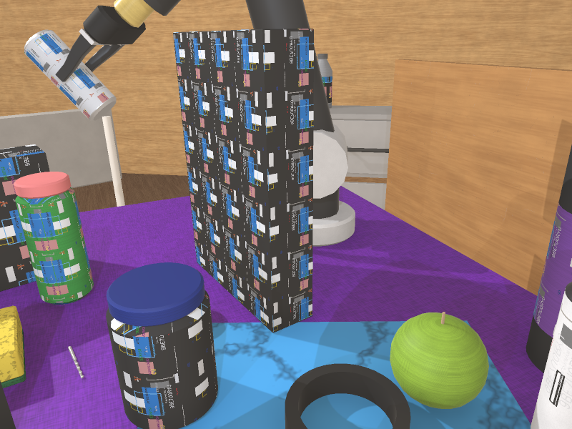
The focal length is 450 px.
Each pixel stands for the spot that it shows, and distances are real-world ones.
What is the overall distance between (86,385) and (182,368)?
13.3 centimetres

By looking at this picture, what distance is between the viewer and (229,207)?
49.2 cm

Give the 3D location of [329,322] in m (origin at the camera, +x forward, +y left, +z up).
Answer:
(0.489, -0.048, -0.119)

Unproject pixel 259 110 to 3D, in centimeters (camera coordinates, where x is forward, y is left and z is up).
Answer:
(39.4, 2.4, 9.2)

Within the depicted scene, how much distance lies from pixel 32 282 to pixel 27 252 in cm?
4.3

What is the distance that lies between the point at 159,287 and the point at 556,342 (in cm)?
28.8

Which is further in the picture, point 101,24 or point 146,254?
point 146,254

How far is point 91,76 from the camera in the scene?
665 millimetres

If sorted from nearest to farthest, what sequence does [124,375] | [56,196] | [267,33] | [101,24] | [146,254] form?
[124,375], [267,33], [56,196], [101,24], [146,254]

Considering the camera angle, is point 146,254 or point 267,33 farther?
point 146,254

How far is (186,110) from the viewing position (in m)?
0.53

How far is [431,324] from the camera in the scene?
1.198 feet

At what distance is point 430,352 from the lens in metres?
0.35

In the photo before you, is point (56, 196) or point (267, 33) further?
point (56, 196)

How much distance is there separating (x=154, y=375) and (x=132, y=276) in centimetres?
7.9

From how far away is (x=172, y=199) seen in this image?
2.849 feet

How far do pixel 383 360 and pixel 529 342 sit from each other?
0.470 feet

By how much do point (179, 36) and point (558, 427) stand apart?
0.50 meters

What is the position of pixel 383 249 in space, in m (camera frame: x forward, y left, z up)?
(0.653, -0.143, -0.052)

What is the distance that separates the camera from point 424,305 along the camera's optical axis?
51.8 centimetres

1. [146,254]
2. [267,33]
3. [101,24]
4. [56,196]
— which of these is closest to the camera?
[267,33]

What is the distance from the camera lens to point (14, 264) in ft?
1.85

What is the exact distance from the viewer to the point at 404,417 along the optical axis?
0.34 metres
